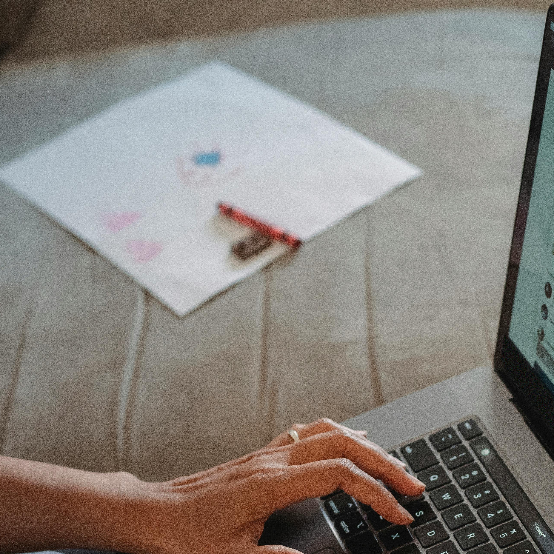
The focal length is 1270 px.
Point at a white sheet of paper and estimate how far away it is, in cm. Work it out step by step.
Location: (193, 170)
Edges: (7, 186), (414, 166)
Size in the image = √((414 - 7)² + (186 - 166)²) = 407 px
Actual size ≈ 36.5 cm
Depth = focal length × actual size / size in the image = 1270 × 36.5 / 407 = 113.9 cm
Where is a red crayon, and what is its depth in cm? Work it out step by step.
Location: (259, 225)
Edges: (219, 205), (299, 244)
Size in the image = √((299 - 219)² + (244 - 205)²) = 89 px
Actual size ≈ 7.6 cm
Depth = focal length × actual size / size in the image = 1270 × 7.6 / 89 = 108.4 cm
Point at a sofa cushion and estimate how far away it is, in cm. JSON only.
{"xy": [260, 339], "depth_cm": 100.9}
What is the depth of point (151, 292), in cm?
104.3
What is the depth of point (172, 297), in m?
1.037
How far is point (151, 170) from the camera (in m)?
1.145
